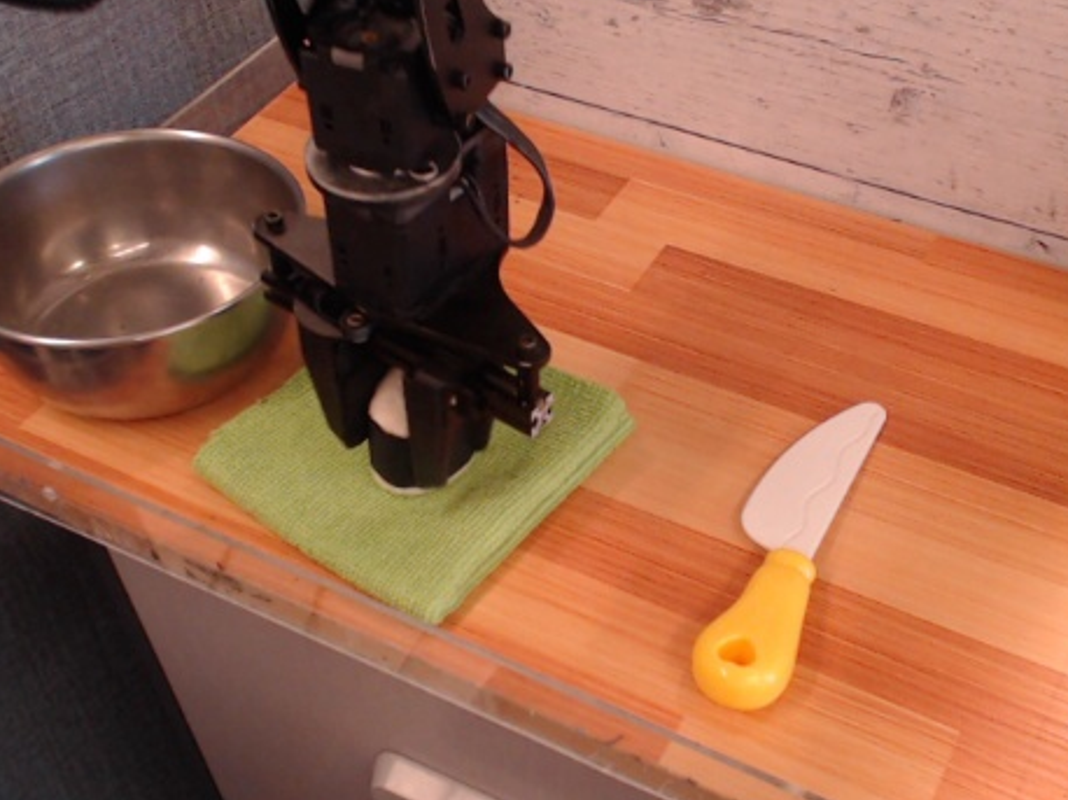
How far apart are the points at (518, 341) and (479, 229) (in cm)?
3.7
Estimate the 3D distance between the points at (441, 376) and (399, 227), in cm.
4.7
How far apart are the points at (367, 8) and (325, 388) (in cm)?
12.3
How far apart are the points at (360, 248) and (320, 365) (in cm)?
5.4
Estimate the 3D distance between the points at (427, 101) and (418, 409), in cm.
9.2
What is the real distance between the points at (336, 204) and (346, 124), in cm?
2.8
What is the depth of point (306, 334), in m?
0.412
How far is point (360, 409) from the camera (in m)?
0.438
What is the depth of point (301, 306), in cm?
41.0
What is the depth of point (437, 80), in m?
0.336
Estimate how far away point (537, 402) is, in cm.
39.1
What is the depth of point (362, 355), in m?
0.432
